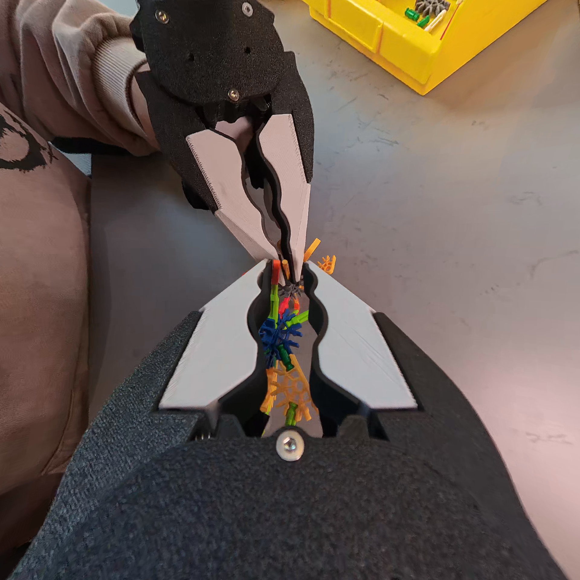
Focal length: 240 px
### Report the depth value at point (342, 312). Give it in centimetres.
Estimated at 9.6 centimetres.

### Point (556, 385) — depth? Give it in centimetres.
About 17.8 centimetres from the camera.

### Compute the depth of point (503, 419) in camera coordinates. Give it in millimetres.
About 178 millimetres.

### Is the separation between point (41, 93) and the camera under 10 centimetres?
No.

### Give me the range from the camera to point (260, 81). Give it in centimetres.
That's 13.5 centimetres.

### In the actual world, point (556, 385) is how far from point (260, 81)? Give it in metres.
The distance is about 0.285 metres.

